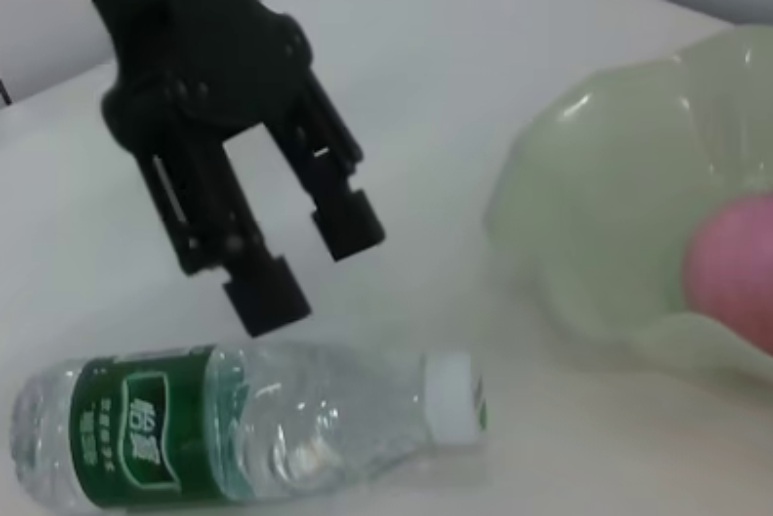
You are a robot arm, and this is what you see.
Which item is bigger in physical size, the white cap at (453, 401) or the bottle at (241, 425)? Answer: bottle
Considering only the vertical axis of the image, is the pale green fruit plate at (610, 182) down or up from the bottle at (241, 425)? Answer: up
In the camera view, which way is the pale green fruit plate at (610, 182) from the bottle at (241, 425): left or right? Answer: right
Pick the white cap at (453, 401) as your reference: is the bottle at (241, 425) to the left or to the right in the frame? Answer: left
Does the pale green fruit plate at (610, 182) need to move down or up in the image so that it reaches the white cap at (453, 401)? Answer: down
